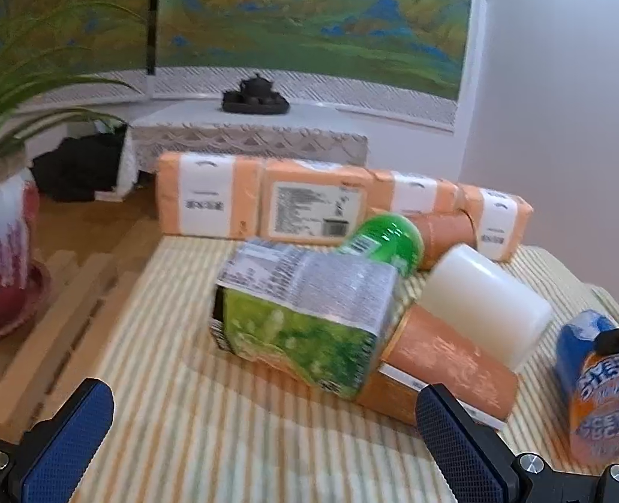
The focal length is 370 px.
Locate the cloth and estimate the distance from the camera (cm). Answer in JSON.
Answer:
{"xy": [263, 494], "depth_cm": 15.8}

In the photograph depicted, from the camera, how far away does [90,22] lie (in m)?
1.29

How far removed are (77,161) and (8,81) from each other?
1128mm

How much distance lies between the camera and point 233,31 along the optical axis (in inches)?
56.77

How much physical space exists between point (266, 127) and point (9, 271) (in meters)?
0.87

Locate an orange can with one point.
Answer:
[443, 374]

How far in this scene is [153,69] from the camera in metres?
1.47

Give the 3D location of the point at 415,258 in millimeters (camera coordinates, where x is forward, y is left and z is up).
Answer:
(330, -98, -5)

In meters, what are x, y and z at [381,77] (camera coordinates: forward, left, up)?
(1.590, -0.356, 0.824)

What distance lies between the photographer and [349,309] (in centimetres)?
18.6

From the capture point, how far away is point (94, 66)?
1400 millimetres

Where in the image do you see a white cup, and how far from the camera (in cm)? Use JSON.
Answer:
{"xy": [485, 305], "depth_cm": 24.1}

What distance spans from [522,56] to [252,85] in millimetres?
1148

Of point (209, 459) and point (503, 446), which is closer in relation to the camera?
point (503, 446)

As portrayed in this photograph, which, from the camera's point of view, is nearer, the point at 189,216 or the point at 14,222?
the point at 14,222

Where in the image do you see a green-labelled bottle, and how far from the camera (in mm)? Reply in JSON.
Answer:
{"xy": [394, 242], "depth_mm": 309}

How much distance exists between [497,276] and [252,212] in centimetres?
24.6

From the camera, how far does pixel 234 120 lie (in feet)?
3.48

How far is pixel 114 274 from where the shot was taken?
14.58 inches

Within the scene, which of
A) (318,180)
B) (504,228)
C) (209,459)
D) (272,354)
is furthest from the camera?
(504,228)

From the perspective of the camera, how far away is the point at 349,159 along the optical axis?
41.21 inches
